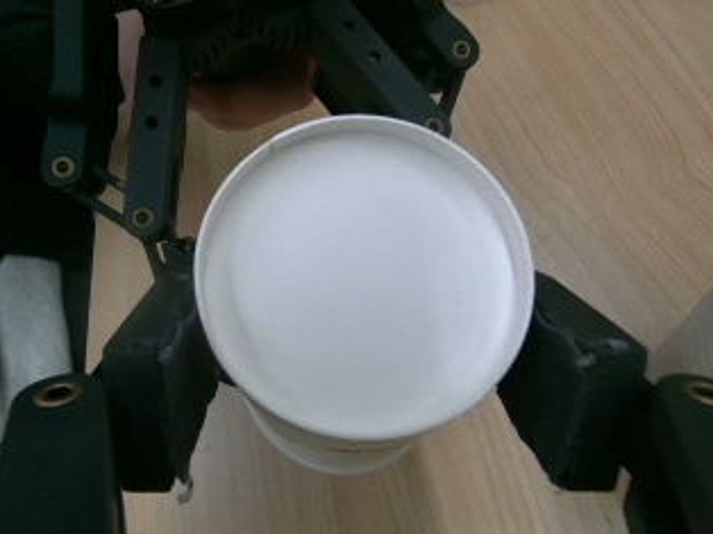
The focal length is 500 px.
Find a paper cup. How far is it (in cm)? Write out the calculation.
Location: (366, 273)
Opposite edges: (227, 370), (501, 187)
Apparent size = sqrt((501 - 227)^2 + (370 - 187)^2) = 329 px
Actual size: about 5.3 cm
Distance from the camera = focal length * actual size / apparent size = 500 * 5.3 / 329 = 8.1 cm
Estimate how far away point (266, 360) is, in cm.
7.7
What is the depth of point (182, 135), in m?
0.132
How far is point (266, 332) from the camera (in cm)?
7.9
